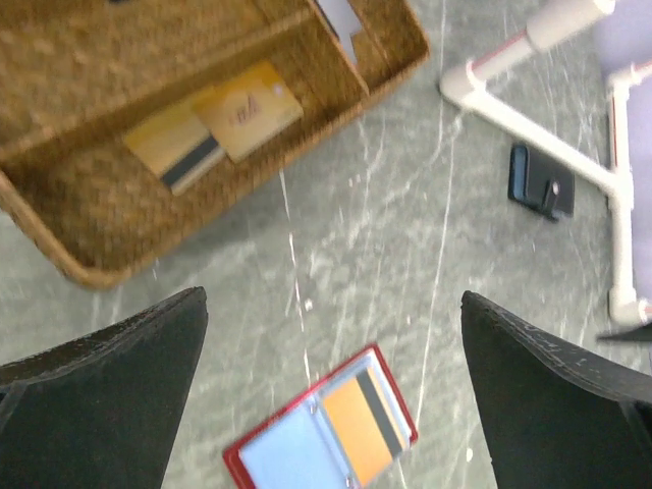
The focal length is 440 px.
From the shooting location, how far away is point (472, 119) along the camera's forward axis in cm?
51.6

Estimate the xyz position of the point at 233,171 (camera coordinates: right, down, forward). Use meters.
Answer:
(-0.073, -0.058, 0.357)

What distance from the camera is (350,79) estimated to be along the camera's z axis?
1.186ft

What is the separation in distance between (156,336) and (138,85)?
0.901 ft

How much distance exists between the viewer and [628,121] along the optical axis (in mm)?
717

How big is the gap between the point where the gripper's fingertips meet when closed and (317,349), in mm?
238

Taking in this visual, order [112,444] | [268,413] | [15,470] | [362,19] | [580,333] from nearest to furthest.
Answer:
[15,470]
[112,444]
[268,413]
[362,19]
[580,333]

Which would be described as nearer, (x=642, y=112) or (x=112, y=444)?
(x=112, y=444)

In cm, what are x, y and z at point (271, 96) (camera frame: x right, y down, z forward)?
(-4.6, -12.7, 38.0)

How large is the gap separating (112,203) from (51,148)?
57 mm

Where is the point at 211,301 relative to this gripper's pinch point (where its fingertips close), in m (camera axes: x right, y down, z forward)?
(-0.089, 0.025, 0.189)

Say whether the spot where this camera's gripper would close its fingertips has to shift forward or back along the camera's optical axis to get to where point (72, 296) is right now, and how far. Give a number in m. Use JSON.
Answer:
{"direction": "forward", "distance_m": 0.145}

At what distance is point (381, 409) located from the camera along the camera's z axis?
0.38m

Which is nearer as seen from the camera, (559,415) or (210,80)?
(559,415)

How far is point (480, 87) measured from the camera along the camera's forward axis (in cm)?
45.5

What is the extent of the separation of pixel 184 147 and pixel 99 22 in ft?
0.34

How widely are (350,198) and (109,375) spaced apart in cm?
33.7

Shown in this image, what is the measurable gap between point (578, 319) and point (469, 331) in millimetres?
536

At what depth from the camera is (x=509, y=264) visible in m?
0.52

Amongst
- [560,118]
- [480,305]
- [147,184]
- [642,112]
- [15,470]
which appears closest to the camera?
[15,470]

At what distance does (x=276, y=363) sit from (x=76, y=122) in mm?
218

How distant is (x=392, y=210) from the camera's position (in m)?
0.44

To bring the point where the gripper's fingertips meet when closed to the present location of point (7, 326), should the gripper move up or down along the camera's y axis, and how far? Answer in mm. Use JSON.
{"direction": "down", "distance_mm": 32}

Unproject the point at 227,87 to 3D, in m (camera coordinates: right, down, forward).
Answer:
(-0.079, -0.128, 0.362)

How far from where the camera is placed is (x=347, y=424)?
1.205ft

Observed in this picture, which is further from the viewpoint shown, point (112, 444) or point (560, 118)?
point (560, 118)

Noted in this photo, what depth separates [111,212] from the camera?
12.24 inches
